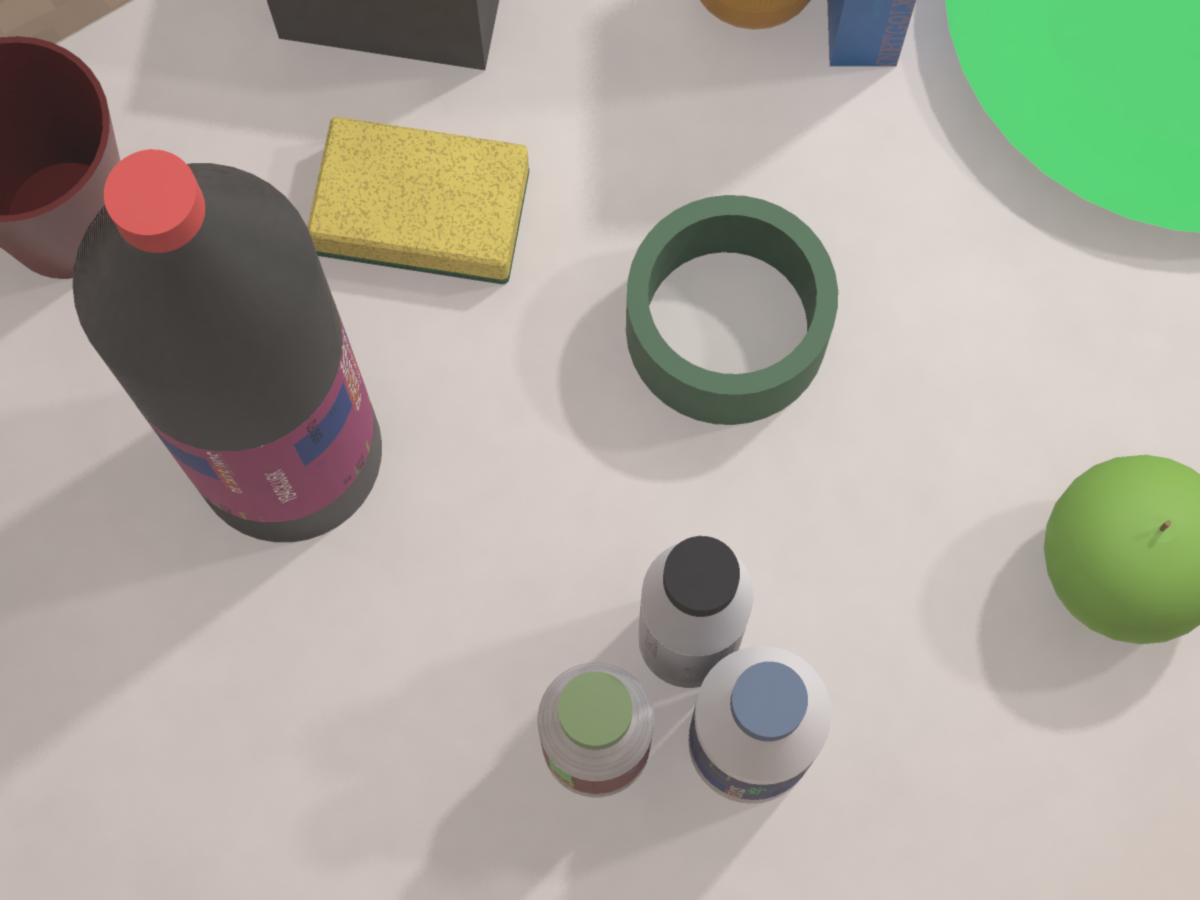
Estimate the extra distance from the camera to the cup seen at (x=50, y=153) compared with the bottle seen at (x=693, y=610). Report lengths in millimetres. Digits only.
183
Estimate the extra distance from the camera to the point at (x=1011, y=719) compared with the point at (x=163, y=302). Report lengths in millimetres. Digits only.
232
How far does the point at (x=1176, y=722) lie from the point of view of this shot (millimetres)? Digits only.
959
